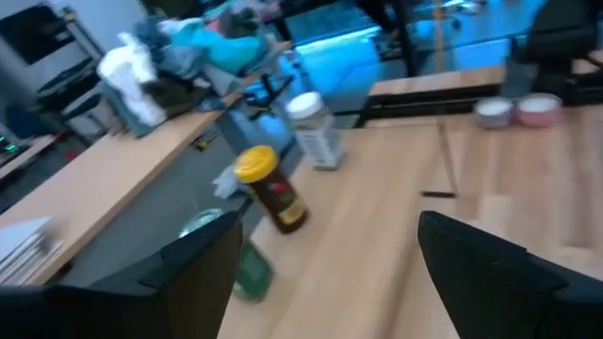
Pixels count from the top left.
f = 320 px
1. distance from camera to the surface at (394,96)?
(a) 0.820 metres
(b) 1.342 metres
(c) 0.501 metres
a
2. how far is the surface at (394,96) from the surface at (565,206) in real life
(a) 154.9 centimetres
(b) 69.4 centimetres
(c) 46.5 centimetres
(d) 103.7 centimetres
c
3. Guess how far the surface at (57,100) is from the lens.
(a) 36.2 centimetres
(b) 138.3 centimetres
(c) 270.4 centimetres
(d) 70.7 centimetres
c
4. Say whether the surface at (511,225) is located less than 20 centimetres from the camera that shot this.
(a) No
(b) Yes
a
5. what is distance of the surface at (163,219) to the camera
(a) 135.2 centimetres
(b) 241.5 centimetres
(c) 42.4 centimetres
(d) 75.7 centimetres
b
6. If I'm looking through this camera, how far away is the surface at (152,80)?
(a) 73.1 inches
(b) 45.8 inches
b
